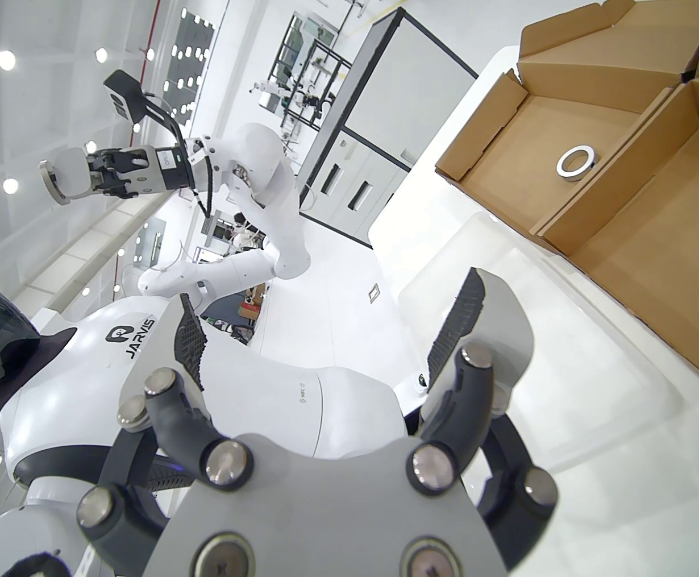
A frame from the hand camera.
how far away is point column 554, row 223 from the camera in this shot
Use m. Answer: 0.329 m
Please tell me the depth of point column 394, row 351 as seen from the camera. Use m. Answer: 1.896 m
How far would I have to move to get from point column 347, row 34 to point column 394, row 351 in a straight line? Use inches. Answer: 206.6 in
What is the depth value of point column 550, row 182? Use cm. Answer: 42.0 cm
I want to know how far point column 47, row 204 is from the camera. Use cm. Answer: 372.8 cm
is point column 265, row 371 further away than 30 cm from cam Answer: yes
